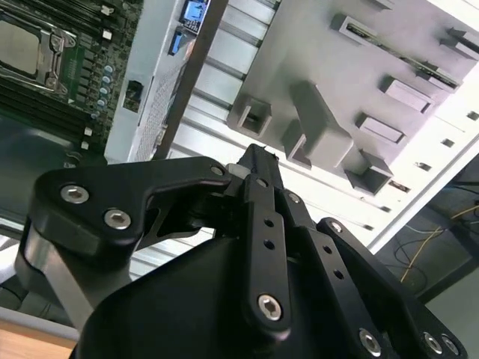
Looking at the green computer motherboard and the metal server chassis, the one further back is the green computer motherboard.
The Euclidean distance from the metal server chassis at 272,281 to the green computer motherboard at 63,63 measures 0.348 metres.
